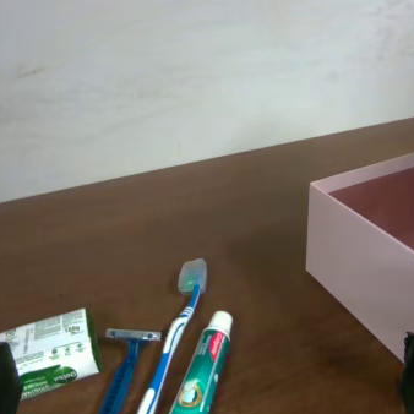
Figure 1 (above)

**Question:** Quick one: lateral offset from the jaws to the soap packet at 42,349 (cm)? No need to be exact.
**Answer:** 12cm to the left.

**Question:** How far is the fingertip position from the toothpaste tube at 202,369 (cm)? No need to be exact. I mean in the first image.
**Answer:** Around 19cm.

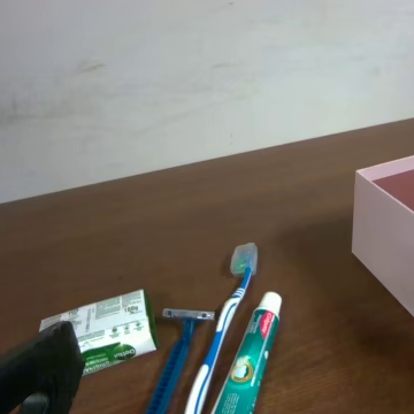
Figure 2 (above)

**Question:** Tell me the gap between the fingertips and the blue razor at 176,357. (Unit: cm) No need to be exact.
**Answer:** Around 22cm.

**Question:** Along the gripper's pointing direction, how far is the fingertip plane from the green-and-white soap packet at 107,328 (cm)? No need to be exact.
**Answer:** Around 15cm.

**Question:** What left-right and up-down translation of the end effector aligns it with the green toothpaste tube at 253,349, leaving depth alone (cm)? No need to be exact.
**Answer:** 1cm to the left and 14cm down.

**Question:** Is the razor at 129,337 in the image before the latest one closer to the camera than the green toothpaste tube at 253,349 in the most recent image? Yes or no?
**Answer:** No.

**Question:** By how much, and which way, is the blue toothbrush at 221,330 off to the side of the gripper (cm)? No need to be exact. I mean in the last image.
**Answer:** 3cm to the left.

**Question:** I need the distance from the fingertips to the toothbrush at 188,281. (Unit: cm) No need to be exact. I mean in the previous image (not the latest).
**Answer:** Around 28cm.

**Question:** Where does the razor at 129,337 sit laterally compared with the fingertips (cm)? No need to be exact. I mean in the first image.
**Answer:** 7cm to the left.

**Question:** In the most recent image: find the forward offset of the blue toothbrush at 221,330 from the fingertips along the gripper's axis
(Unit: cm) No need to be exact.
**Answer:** Around 15cm.

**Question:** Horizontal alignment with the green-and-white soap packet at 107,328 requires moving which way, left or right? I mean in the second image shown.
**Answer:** Left.

